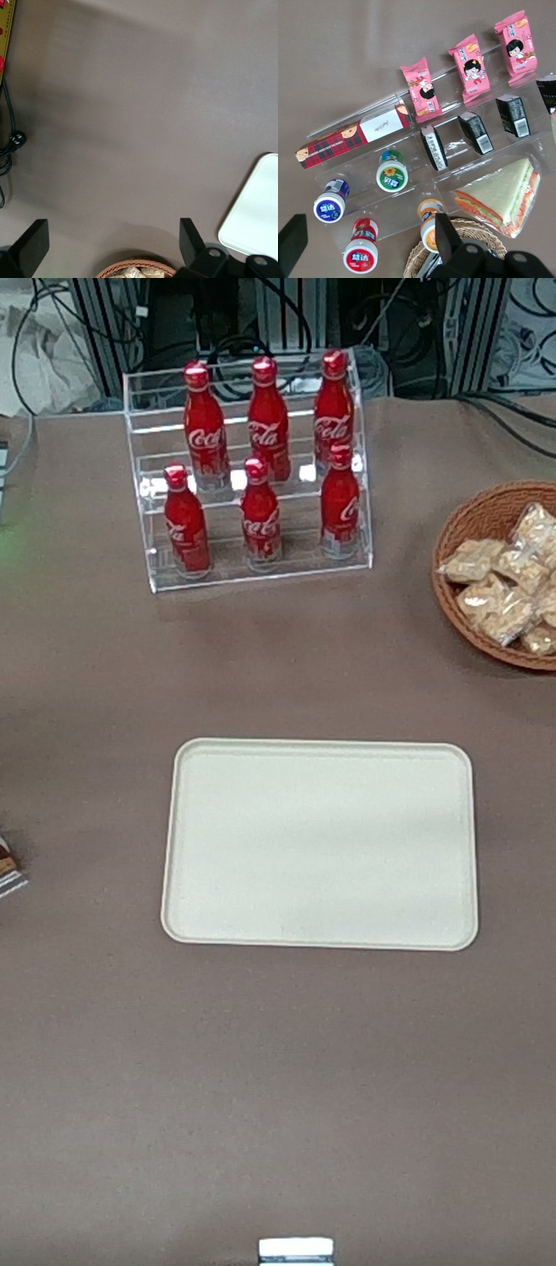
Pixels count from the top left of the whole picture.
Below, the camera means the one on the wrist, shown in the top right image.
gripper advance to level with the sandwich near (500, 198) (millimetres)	174
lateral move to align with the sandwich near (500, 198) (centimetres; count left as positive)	-18
